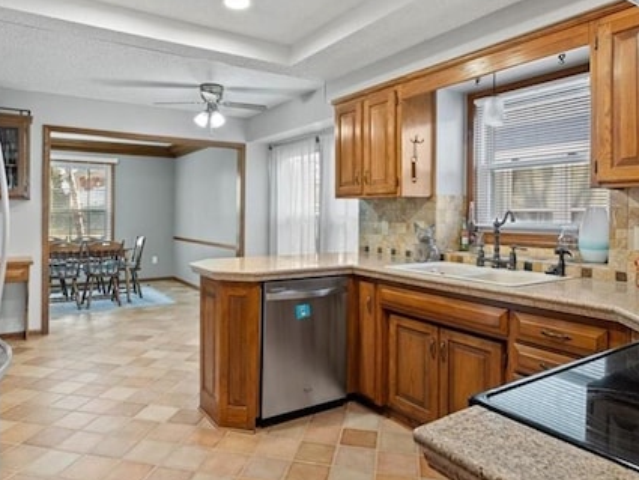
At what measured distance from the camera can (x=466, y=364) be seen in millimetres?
2456

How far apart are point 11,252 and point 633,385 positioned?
16.8 feet

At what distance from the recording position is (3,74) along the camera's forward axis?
4081 millimetres

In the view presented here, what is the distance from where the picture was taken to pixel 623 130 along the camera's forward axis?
7.18 feet

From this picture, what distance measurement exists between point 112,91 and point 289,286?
10.1 ft

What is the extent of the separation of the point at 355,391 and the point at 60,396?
195 cm

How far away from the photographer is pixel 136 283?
23.5 ft

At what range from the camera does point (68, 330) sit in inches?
200

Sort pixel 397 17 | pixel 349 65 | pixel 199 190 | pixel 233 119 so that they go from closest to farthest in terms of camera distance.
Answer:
1. pixel 397 17
2. pixel 349 65
3. pixel 233 119
4. pixel 199 190

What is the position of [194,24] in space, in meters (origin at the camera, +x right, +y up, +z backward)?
(-0.80, 1.38, -3.12)

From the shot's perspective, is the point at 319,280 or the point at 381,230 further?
the point at 381,230

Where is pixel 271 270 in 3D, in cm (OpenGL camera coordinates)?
(-27, -17, -277)

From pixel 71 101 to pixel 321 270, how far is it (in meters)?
3.58

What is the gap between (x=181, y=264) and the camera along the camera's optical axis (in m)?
8.70

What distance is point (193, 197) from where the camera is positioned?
27.1ft

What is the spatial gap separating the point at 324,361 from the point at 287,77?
2.46m

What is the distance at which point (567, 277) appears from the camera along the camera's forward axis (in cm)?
260

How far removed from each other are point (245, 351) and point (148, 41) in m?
1.99

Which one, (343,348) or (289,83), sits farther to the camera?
(289,83)

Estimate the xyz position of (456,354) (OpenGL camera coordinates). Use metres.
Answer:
(0.68, -0.57, -2.50)

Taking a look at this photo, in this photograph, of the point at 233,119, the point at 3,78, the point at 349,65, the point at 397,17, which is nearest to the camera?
the point at 397,17

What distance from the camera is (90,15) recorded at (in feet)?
9.10

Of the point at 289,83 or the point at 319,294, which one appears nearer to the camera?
the point at 319,294
